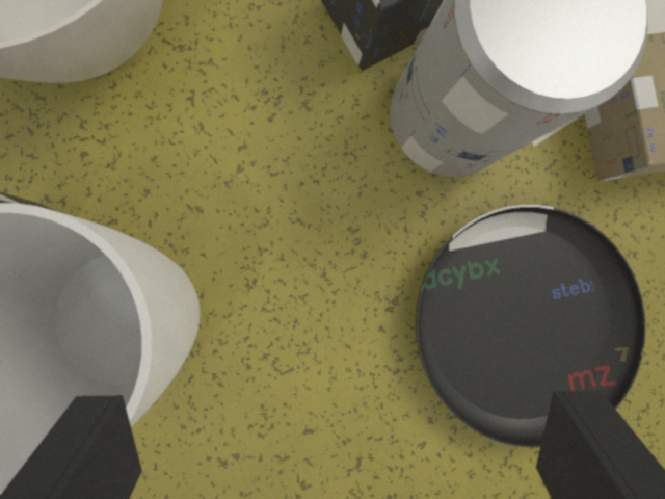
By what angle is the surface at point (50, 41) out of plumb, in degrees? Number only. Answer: 7
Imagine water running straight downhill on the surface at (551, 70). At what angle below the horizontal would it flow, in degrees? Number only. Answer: 0
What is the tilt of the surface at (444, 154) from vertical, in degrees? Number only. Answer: 0
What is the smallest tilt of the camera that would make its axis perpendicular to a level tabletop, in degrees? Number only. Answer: 6
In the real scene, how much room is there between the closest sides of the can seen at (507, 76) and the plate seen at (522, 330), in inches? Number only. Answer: 1.0
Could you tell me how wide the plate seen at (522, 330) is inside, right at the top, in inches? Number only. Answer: 5.2
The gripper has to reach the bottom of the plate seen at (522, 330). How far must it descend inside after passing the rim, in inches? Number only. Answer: 0.5
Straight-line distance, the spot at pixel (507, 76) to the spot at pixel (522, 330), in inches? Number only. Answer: 6.3
